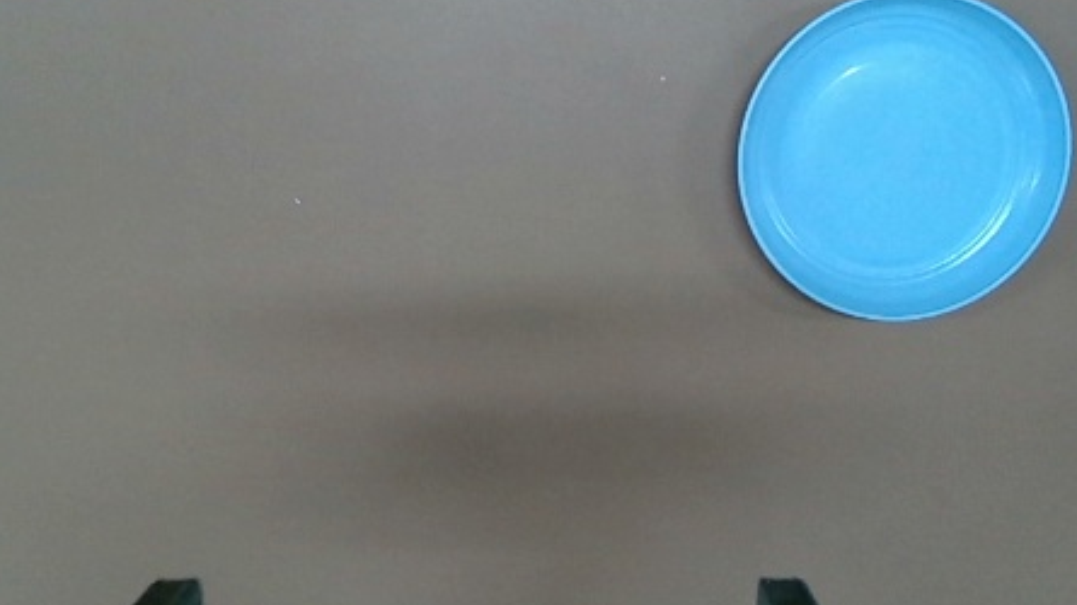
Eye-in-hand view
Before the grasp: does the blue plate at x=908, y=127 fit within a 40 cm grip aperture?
Yes.
